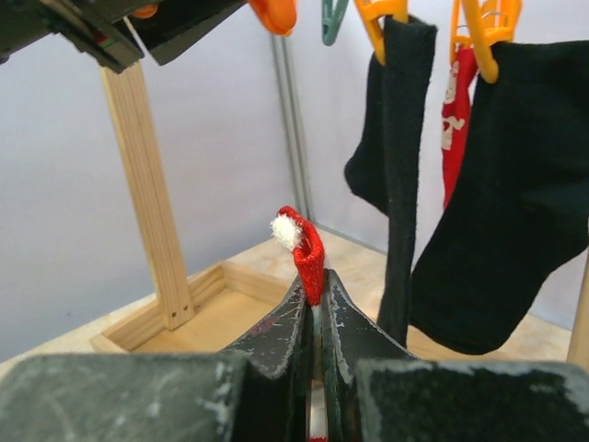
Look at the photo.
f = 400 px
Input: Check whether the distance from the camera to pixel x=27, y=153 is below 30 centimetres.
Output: no
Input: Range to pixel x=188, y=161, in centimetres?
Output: 77.9 centimetres
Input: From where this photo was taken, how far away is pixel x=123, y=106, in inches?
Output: 20.1 inches
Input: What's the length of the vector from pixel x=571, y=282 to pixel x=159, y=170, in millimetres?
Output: 576 millimetres
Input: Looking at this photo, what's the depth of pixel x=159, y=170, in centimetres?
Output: 56.2 centimetres
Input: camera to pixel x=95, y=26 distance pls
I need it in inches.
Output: 6.2 inches
